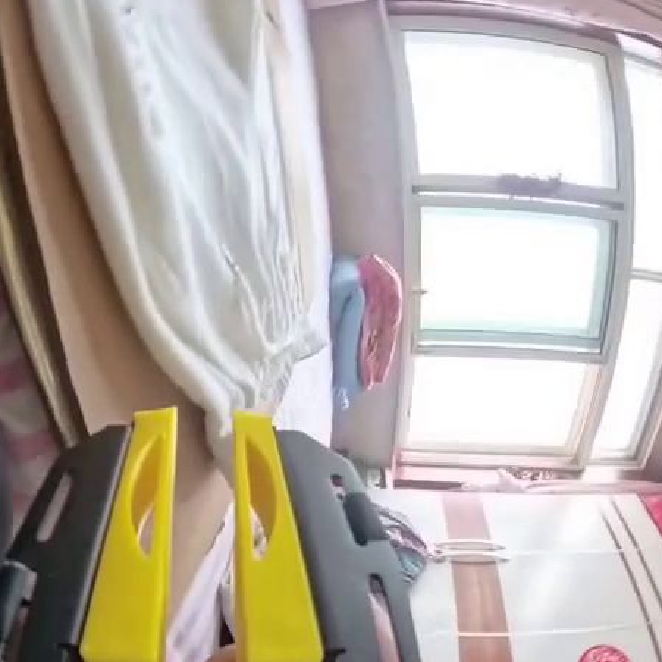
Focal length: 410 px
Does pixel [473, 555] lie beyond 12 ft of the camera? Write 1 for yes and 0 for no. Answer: 0
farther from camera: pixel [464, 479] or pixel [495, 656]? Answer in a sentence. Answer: Out of pixel [464, 479] and pixel [495, 656], the one further from the camera is pixel [464, 479].
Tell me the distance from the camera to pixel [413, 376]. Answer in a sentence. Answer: Pixel [413, 376] sits 9.8 ft from the camera.
